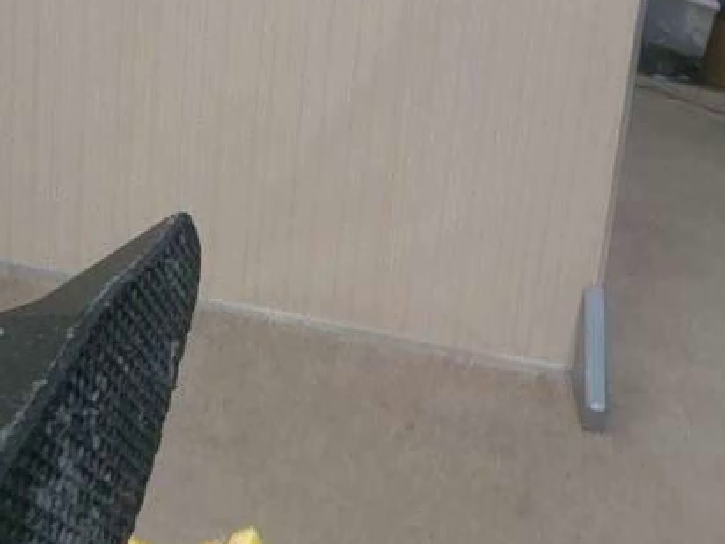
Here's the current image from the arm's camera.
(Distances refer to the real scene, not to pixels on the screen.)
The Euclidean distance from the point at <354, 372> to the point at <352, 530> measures thirty-one centimetres.
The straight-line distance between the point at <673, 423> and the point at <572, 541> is thirty-four centimetres.
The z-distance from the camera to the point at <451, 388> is one hundred twenty-three centimetres.
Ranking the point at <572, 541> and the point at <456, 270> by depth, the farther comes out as the point at <456, 270>.
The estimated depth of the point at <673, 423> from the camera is one hundred twenty-four centimetres.
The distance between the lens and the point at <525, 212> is one hundred nineteen centimetres.
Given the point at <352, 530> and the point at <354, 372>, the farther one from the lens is the point at <354, 372>.
